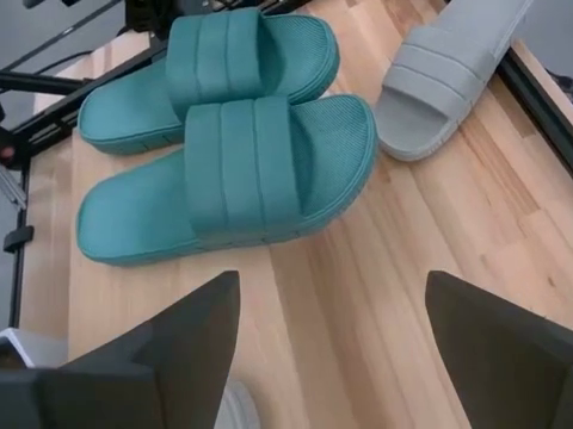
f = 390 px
An instruction says 'move ___ from the grey slide seen at (x=453, y=49) to reach the teal slide seen at (x=242, y=55)' in the camera's view. Which word would make it wrong, left or right?
Right.
A point one quarter of the way from the grey slide seen at (x=453, y=49) toward the teal slide seen at (x=242, y=55) lies on which side of the grey slide seen at (x=453, y=49), right or left?
Left.
